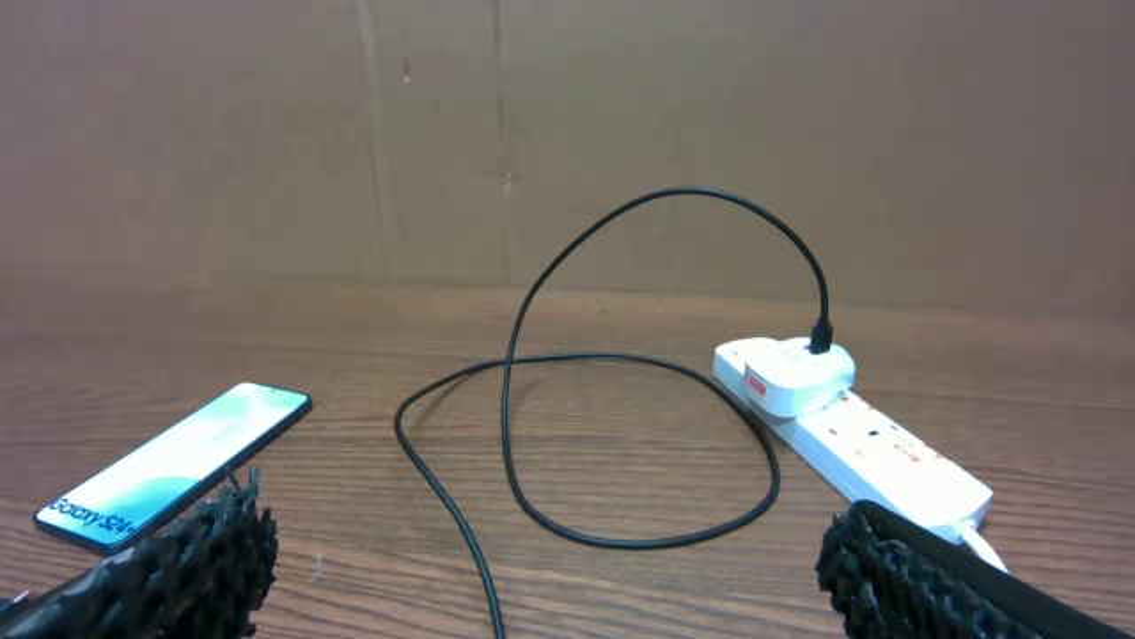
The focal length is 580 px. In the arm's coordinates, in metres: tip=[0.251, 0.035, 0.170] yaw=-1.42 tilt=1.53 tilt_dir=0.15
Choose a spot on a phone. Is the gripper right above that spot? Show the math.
Phone: at (135, 496)
Where the gripper would land: below the image
Gap right in the image ≈ -0.266 m
Gap up in the image ≈ 0.190 m
Image right, in the arm's axes = (cos(yaw), sin(yaw)) = (cos(-1.42), sin(-1.42)) = (0.150, -0.989)
Image up, in the arm's axes = (-sin(yaw), cos(yaw)) = (0.989, 0.150)
Move = gap right × image right + gap up × image up = -0.266 × (0.150, -0.989) + 0.190 × (0.989, 0.150) = (0.148, 0.292) m
Goal = tip + move = (0.251, 0.035) + (0.148, 0.292) = (0.399, 0.327) m
Length of the move = √(0.148² + 0.292²) = 0.327 m
Lined up (within 0.02 m)? 0.327 ≥ 0.02, so no
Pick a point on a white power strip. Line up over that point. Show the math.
White power strip: at (873, 460)
Where the gripper would land: below the image
Gap right in the image ≈ 0.176 m
Gap up in the image ≈ 0.192 m
Image right, in the arm's axes = (cos(yaw), sin(yaw)) = (cos(-1.42), sin(-1.42)) = (0.150, -0.989)
Image up, in the arm's axes = (-sin(yaw), cos(yaw)) = (0.989, 0.150)
Move = gap right × image right + gap up × image up = 0.176 × (0.150, -0.989) + 0.192 × (0.989, 0.150) = (0.216, -0.145) m
Goal = tip + move = (0.251, 0.035) + (0.216, -0.145) = (0.467, -0.110) m
Length of the move = √(0.216² + (-0.145)²) = 0.260 m
Already lined up (within 0.02 m)? 0.260 ≥ 0.02, so no
